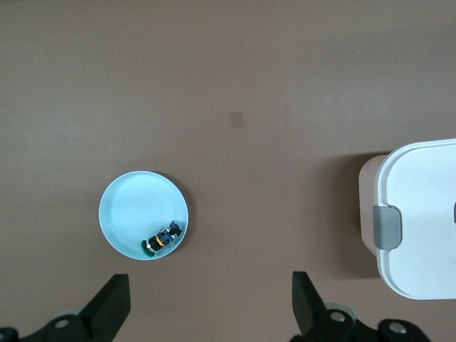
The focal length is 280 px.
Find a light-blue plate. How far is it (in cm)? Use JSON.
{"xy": [141, 202], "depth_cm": 57.3}
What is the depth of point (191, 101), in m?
0.549
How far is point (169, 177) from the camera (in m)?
0.566
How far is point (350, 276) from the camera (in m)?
0.563
